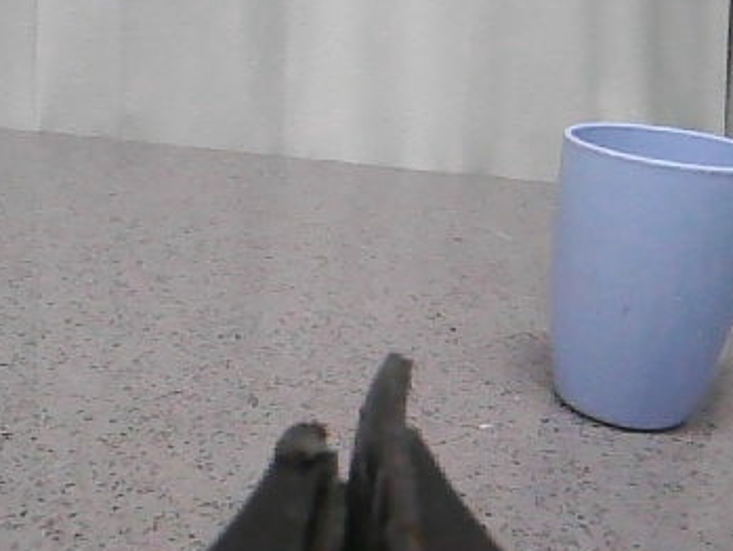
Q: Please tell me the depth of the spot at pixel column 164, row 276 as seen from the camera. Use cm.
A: 50.4 cm
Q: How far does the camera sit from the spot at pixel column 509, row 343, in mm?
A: 468 mm
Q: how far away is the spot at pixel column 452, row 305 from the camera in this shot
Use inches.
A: 20.0 in
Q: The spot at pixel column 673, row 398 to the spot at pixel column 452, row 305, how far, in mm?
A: 144 mm
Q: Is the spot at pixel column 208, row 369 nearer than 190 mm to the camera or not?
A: no
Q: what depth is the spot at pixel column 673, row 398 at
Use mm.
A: 388 mm
